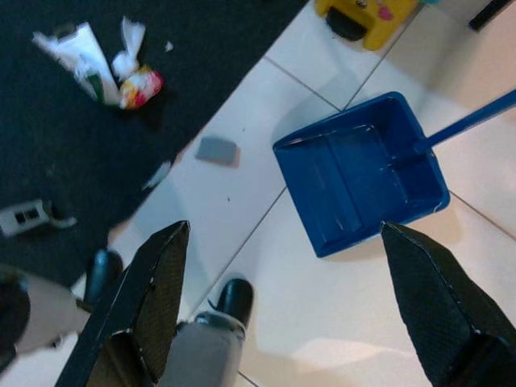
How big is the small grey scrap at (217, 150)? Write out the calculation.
True span ≈ 9.1 cm
Endpoints: (199, 145), (239, 157)
Span in the image = √((239 − 199)² + (157 − 145)²) = 42 px
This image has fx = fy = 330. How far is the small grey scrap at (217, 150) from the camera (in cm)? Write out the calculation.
Depth = focal length × true span / span in the image = 330 × 9.1 / 42 = 71.5 cm
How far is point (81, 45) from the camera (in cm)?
73.5
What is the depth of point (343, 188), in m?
0.732
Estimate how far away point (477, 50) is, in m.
0.835
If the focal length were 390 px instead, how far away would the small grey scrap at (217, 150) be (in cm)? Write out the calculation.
Depth = focal length × true span / span in the image = 390 × 9.1 / 42 = 84.5 cm
